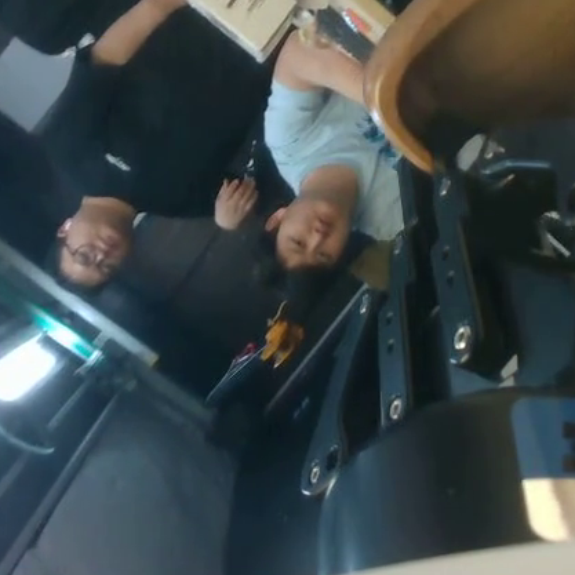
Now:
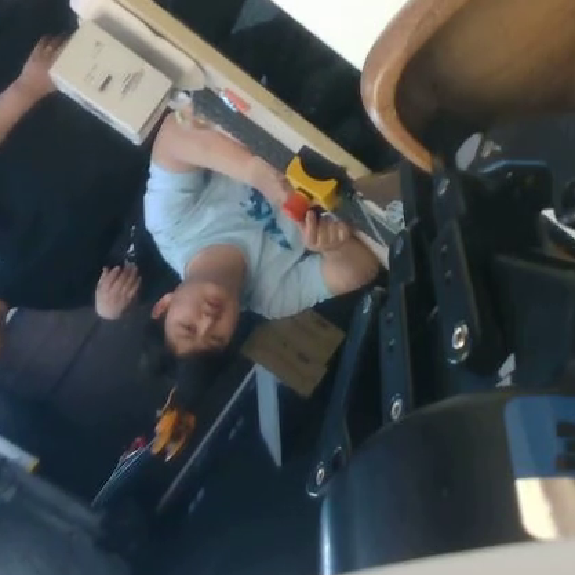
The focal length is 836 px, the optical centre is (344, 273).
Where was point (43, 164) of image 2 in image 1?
[172, 76]
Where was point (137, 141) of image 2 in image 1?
[260, 58]
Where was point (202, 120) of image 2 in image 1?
[324, 39]
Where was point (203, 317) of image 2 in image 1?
[313, 234]
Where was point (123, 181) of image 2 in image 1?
[246, 96]
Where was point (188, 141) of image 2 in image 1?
[309, 60]
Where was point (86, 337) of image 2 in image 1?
[206, 244]
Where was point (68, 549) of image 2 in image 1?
[181, 440]
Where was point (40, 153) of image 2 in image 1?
[170, 66]
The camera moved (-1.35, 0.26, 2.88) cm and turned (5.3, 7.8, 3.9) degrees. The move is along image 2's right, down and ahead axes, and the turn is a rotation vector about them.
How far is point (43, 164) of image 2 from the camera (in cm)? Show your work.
Same point in image 1: (172, 76)
Lens distortion: small
With the camera's turn undone = (172, 76) rotated by (-5.3, -7.8, -3.9) degrees = (42, 166)
Shift in y = 166 − 164 = 2 px, too small to triangulate
Depth ≈ 188.8 cm
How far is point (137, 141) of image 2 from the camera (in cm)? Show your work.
Same point in image 1: (260, 58)
Lens distortion: small
With the camera's turn undone = (260, 58) rotated by (-5.3, -7.8, -3.9) degrees = (133, 145)
Shift in x = 133 − 137 = -4 px, too small to triangulate
Depth ≈ 124.6 cm
